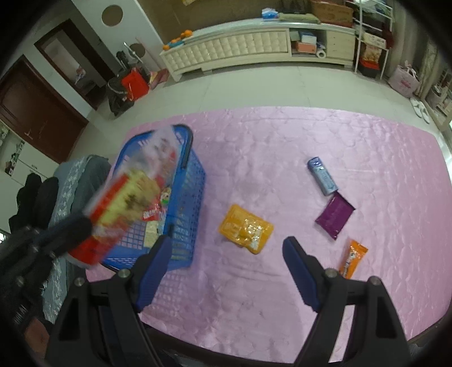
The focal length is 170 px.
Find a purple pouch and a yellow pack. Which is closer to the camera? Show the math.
Purple pouch: at (335, 213), depth ≈ 24.9 cm
Yellow pack: at (246, 229), depth ≈ 28.7 cm
Depths: 24.9 < 28.7
Closer: purple pouch
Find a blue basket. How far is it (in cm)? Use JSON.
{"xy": [195, 181], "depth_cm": 28.9}
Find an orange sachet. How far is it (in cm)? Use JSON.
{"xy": [353, 258], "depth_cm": 20.4}
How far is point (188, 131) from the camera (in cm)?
25.6
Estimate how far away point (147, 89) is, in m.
1.476
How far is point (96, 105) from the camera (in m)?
2.022
